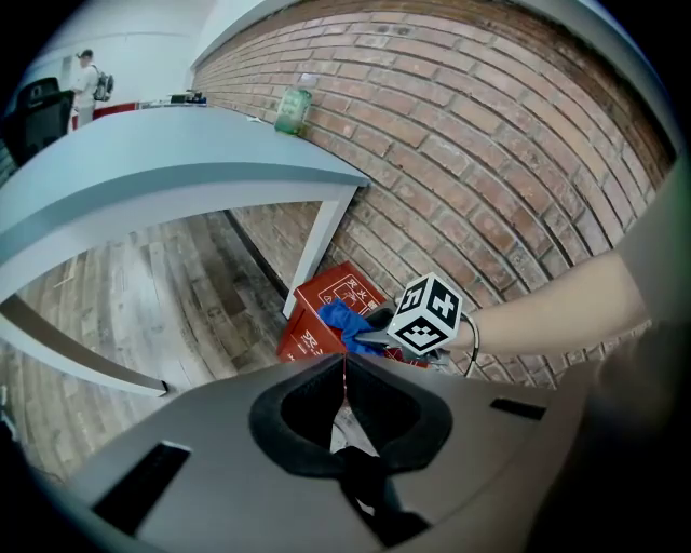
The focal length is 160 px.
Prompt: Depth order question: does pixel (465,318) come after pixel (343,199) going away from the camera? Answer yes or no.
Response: no

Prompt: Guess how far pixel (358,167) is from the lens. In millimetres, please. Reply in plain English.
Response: About 411 mm from the camera.

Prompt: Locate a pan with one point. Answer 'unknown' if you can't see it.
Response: unknown

